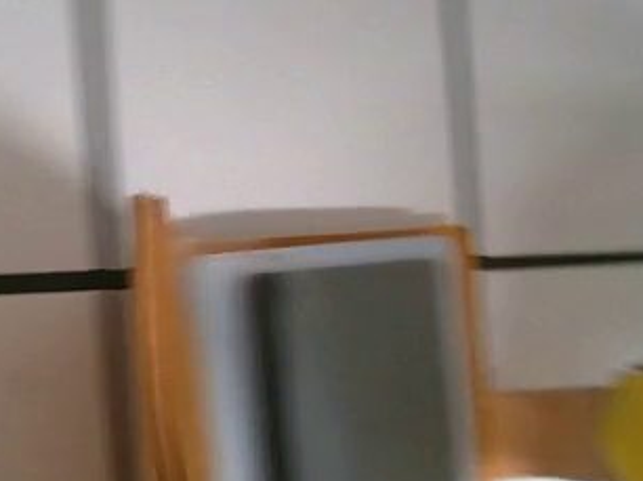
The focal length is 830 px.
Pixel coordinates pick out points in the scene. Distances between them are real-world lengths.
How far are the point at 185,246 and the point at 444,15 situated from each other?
3.81 inches

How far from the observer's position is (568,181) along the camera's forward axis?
0.808 ft

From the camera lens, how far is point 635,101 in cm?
26.9

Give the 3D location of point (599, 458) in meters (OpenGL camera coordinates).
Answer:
(0.063, -0.050, -0.197)

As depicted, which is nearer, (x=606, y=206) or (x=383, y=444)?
(x=383, y=444)

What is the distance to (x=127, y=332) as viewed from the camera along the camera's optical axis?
0.159 m

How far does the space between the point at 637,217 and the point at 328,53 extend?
0.385ft

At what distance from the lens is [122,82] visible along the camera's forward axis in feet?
0.541

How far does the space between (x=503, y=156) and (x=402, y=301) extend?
5.6 centimetres

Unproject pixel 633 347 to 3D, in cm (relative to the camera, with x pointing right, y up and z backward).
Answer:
(9.0, -3.2, -25.7)

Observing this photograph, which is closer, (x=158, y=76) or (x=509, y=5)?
(x=158, y=76)

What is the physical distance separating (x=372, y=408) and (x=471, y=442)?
0.034m

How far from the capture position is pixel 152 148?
167 mm

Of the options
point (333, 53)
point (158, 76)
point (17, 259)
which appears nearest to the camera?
point (17, 259)

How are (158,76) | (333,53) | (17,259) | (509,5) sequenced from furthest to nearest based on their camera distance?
(509,5) > (333,53) > (158,76) > (17,259)

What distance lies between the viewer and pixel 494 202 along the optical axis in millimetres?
227

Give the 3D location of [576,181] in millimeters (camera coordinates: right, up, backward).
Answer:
(70, 15, -248)

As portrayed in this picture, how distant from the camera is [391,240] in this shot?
0.661ft

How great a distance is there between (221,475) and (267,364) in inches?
0.99

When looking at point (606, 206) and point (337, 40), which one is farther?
point (606, 206)

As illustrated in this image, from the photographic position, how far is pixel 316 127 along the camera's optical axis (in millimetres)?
193

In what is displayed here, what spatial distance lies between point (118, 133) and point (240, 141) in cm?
2.8

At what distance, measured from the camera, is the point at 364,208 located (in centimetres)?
20.0
